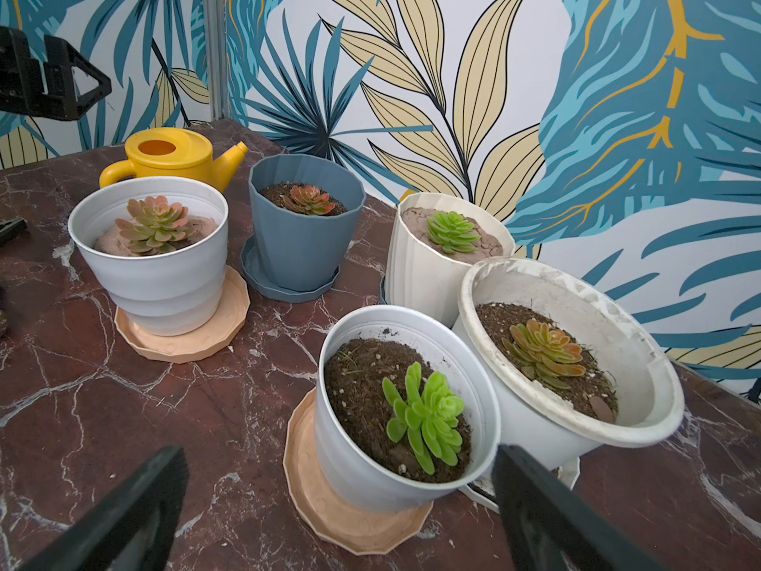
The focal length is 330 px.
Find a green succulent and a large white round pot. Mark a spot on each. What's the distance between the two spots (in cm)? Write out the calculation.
Green succulent: pixel (425, 419), depth ≈ 21.6 cm
Large white round pot: pixel (541, 422), depth ≈ 22.4 cm
Offset across the image ≈ 8.2 cm
Depth offset = 22.4 - 21.6 = 0.8 cm
Total distance = √(offset across the image² + depth offset²) = √(8.2² + 0.8²) = 8.2 cm
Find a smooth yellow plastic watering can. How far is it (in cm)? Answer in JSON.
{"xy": [164, 151], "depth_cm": 39.9}
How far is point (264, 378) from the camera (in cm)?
33.7
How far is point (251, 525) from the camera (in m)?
0.252
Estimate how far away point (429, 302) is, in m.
0.365
